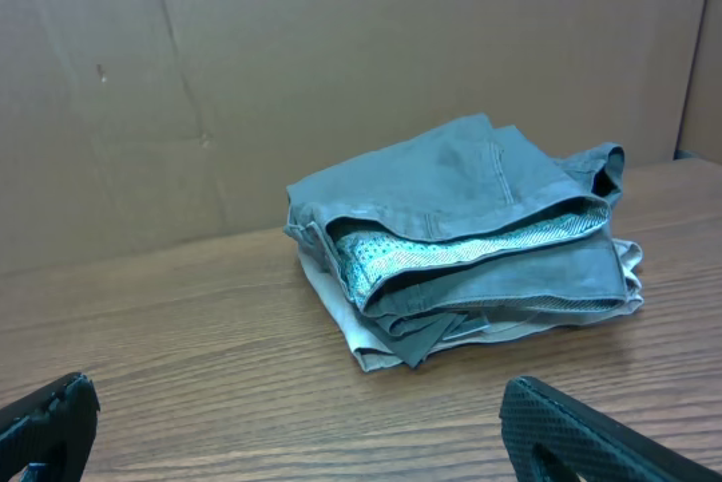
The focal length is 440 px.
Would the gripper still be short of the grey garment at pixel (506,326) after advancing 9 centimetres in the direction it points? True or false?
Answer:
True
If I wanted my jaws lined up with the grey garment at pixel (506,326), how far would I slide sideways (centimeters)? Digits only. Use signs: + is right.
Answer:
16
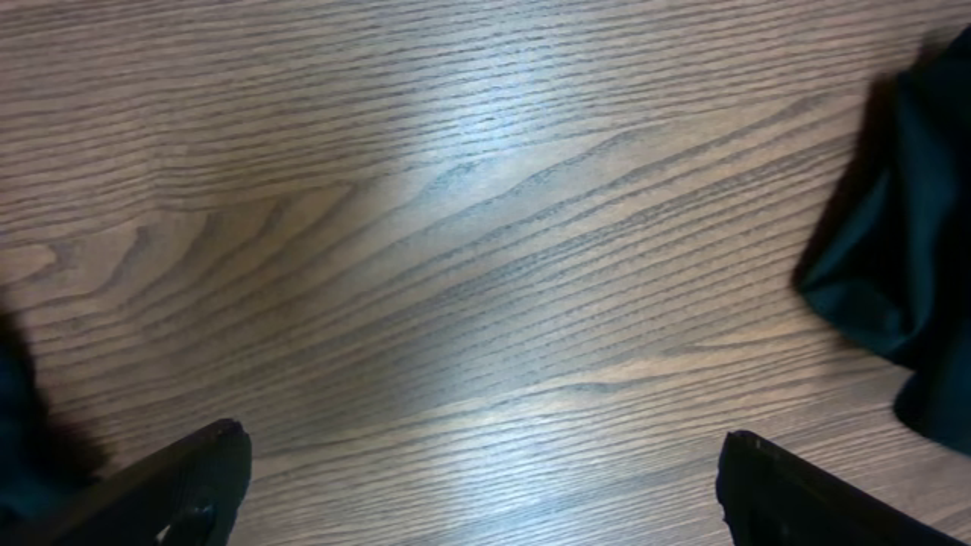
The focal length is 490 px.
Would the gripper still be short of the cloth at pixel (885,282) after advancing 20 centimetres in the direction it points? True or false?
Answer:
False
If I wanted my jaws lined up with the cloth at pixel (885,282), how far would I slide sideways (centimeters)? Digits only. Use signs: + is right.
Answer:
21
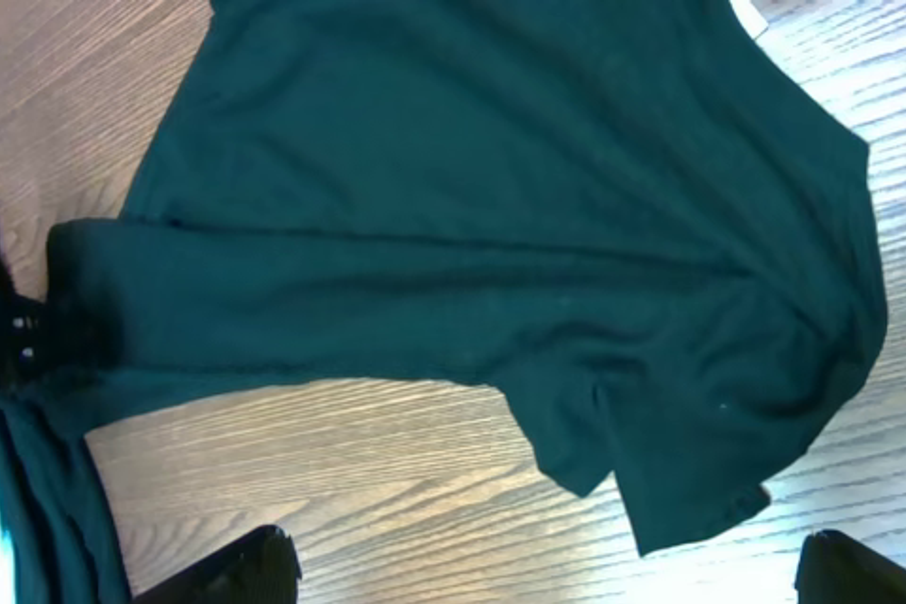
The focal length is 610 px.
Would the gripper still be short of the black garment at pixel (523,197) after advancing 20 centimetres in the direction it points? True or false?
Answer:
True
